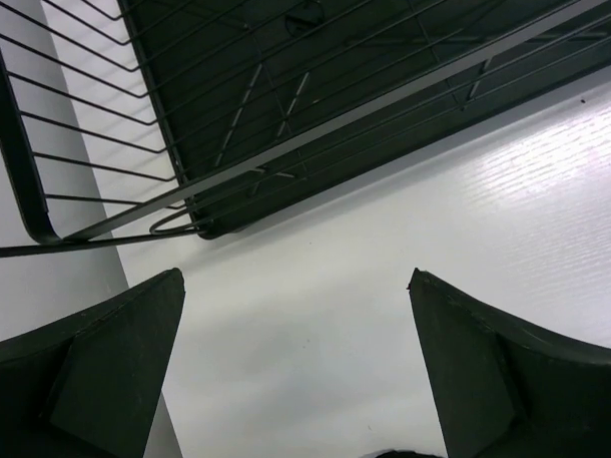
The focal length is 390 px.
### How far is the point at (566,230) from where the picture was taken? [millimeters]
285 mm.

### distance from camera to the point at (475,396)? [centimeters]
The point at (475,396) sits about 9.0 cm away.

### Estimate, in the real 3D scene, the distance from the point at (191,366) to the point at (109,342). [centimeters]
The distance is about 31.9 cm.

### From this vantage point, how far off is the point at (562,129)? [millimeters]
285 mm.

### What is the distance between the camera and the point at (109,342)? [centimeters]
About 9.6 cm.

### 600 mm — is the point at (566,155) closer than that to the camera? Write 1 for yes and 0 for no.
1

